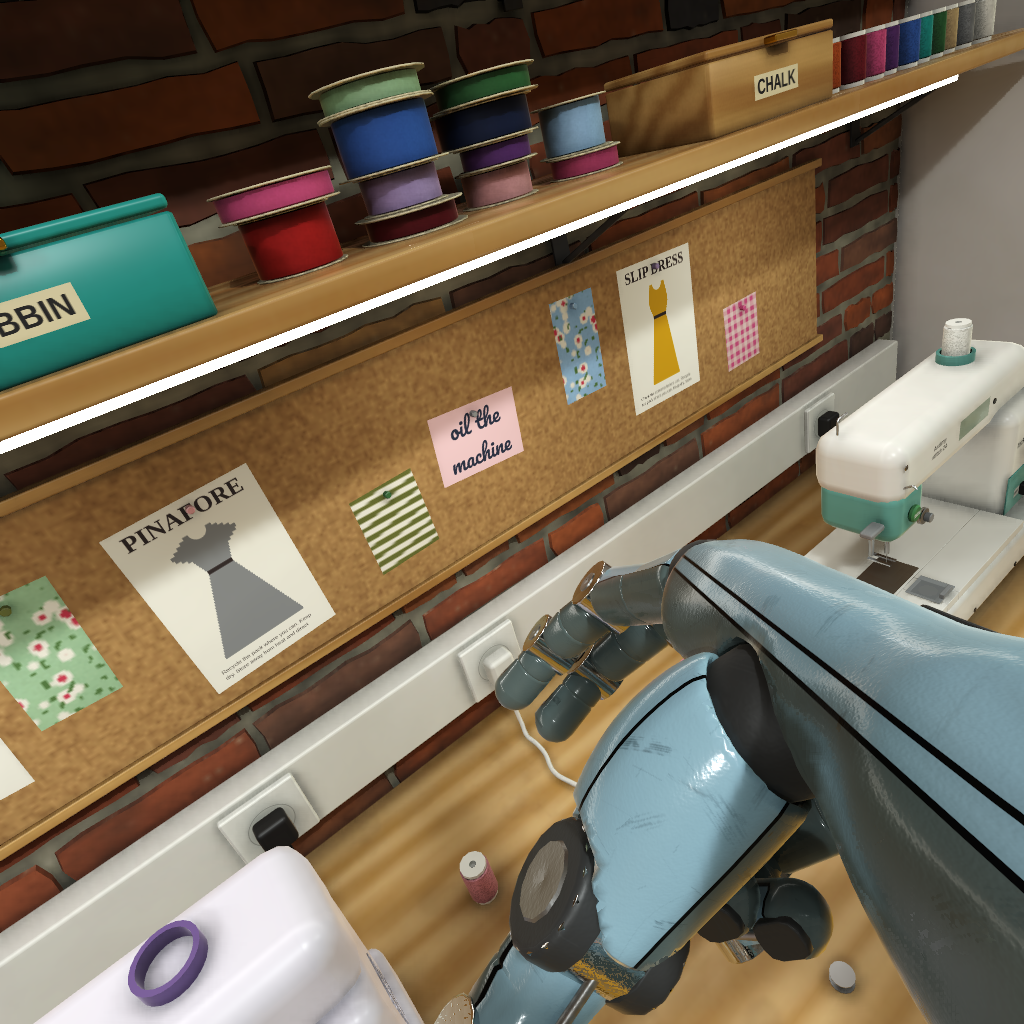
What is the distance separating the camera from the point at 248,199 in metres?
0.439

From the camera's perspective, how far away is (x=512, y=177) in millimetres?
562

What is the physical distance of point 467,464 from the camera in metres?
0.778

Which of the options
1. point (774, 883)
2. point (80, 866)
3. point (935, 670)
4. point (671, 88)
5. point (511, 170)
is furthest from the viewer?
point (80, 866)

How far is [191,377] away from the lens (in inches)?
15.84

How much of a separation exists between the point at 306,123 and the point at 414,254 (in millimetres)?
255

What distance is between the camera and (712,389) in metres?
1.016

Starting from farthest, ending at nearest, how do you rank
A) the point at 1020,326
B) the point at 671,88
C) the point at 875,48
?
1. the point at 1020,326
2. the point at 875,48
3. the point at 671,88

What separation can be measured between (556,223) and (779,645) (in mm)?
484

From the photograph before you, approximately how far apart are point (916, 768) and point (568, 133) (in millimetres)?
650

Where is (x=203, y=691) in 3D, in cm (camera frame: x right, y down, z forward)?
(-31.3, 18.2, 66.2)

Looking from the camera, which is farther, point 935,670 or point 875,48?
point 875,48

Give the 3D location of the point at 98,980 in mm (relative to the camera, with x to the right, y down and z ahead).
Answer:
(-272, 308, 429)

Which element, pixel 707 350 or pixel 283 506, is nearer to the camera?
pixel 283 506

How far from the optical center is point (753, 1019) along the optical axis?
56.2 cm

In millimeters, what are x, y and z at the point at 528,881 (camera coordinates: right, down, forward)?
(3, 66, 116)

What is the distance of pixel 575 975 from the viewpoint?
10.5cm

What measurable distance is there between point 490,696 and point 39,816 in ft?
1.712

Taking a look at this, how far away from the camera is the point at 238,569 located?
2.127ft

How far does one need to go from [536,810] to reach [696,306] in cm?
71.4

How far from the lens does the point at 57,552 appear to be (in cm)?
55.3

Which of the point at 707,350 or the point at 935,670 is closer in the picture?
the point at 935,670

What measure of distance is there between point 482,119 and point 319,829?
0.801 meters
